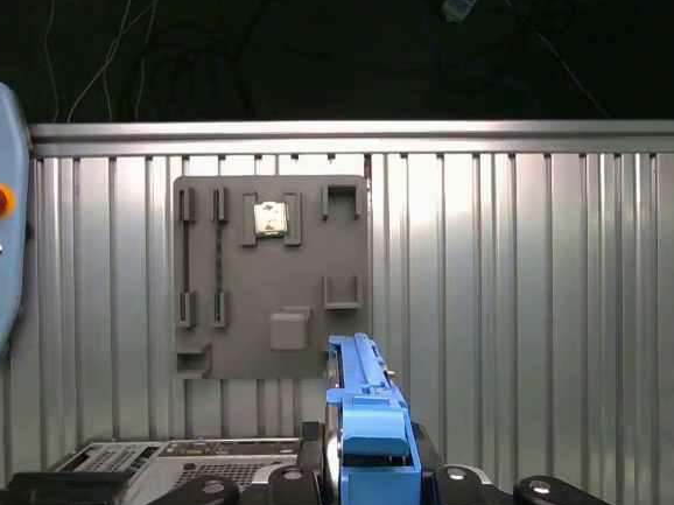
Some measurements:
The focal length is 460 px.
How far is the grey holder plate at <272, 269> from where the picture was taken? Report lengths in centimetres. 49.2
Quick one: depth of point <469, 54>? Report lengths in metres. 1.361
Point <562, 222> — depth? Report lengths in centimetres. 51.0
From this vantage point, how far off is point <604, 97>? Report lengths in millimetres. 1373
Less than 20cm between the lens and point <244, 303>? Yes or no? No
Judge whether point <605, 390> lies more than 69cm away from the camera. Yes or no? No
